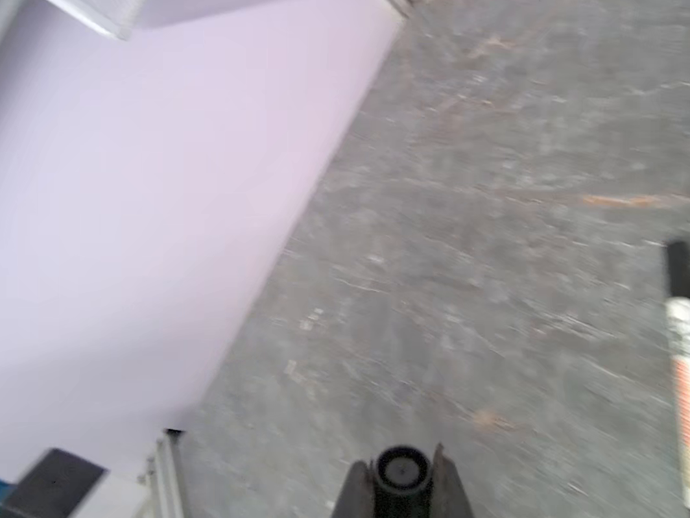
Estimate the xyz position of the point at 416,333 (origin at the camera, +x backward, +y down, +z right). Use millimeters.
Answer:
(-392, 62, 67)

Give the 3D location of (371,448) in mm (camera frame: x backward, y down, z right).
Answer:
(-388, 153, 27)

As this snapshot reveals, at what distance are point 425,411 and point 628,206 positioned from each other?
21.1cm

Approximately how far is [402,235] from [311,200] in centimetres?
22.2

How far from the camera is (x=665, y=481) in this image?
0.217m

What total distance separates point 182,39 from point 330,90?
20.1 centimetres

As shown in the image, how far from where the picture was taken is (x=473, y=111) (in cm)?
43.7

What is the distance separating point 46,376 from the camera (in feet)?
2.047

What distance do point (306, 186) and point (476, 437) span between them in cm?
45.7

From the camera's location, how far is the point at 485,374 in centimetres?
32.3

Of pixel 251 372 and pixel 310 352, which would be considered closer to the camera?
pixel 310 352

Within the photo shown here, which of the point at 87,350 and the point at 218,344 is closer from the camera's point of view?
the point at 87,350

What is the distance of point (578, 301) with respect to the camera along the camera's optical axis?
0.284 meters

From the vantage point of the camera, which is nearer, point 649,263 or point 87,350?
point 649,263

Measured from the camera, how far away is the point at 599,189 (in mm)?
298

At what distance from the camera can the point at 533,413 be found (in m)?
0.284

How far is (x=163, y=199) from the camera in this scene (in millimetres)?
606

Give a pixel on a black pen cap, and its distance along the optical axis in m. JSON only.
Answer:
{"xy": [400, 502], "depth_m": 0.079}
